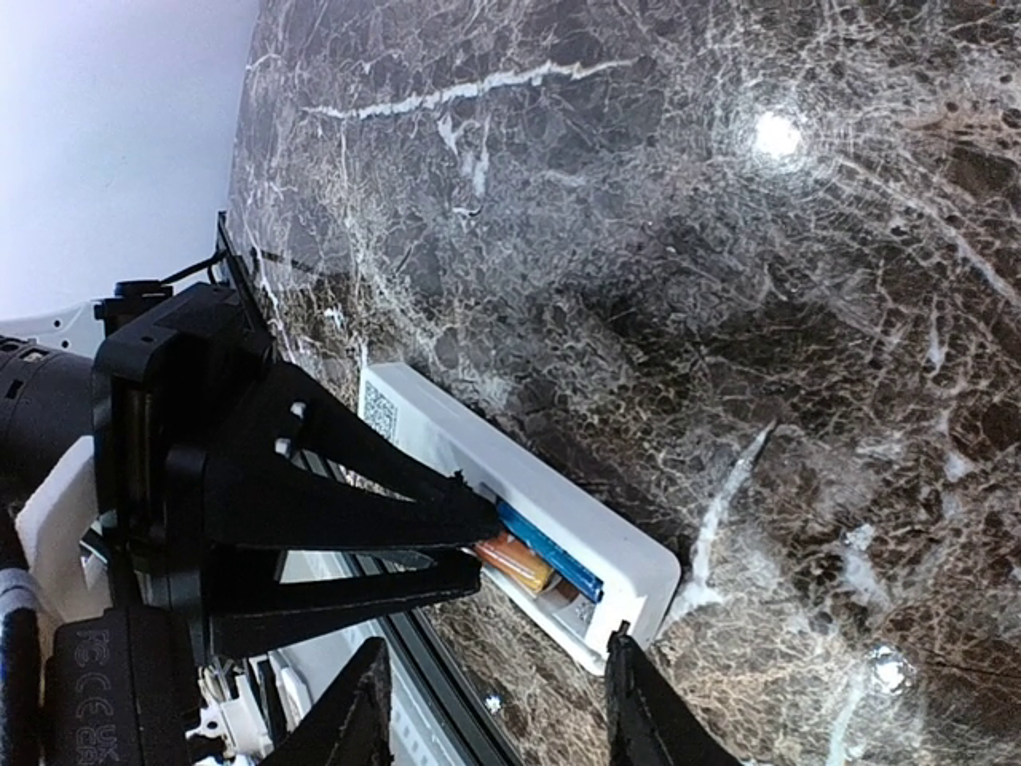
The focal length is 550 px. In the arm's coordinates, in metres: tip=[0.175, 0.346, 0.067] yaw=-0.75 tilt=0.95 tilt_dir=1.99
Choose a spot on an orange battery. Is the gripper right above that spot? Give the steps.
Orange battery: pixel (504, 551)
Where the gripper would land: (634, 593)
Offset right in the image ≈ -0.043 m
Offset up in the image ≈ -0.002 m
Image right, in the arm's axes = (cos(yaw), sin(yaw)) = (cos(-0.75), sin(-0.75)) = (0.732, -0.682)
Image up, in the arm's axes = (-sin(yaw), cos(yaw)) = (0.682, 0.732)
Move = offset right * image right + offset up * image up = -0.043 * (0.732, -0.682) + (-0.002) * (0.682, 0.732) = (-0.033, 0.028) m
New position = tip + move = (0.175, 0.346) + (-0.033, 0.028) = (0.142, 0.374) m
Distance to move = sqrt((-0.033)^2 + 0.028^2) = 0.043 m
Lined up (within 0.02 m)? 0.043 >= 0.02, so no
